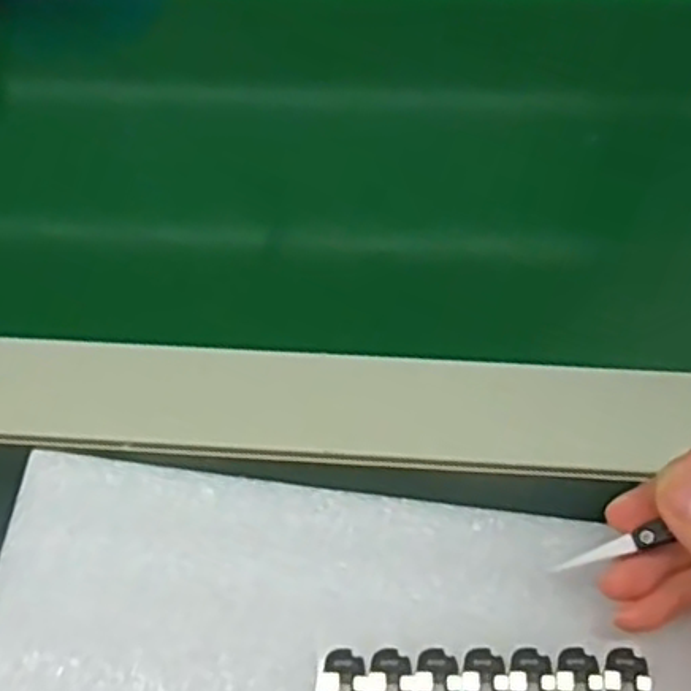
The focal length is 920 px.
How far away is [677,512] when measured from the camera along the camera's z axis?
0.256 meters

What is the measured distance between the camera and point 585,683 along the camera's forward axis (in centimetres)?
28.8

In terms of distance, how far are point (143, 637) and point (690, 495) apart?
175mm

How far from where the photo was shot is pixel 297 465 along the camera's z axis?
1.075ft

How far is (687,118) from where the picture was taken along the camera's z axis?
1157mm

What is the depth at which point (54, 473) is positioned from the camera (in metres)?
0.318

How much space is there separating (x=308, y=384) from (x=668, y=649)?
15.2 centimetres

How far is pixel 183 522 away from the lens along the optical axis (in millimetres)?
313

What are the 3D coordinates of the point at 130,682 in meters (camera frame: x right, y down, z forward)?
(-0.069, 0.108, 0.289)

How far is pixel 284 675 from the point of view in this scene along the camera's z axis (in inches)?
11.42

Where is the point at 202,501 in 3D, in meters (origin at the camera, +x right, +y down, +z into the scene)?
(-0.050, 0.055, 0.316)

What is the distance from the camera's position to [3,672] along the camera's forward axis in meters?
0.288

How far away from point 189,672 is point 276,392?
0.106 meters

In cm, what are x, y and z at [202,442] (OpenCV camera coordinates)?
(-5.3, 3.7, 33.9)

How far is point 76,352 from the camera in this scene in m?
0.352

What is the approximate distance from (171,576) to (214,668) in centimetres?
3.4

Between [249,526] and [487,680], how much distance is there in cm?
9.2
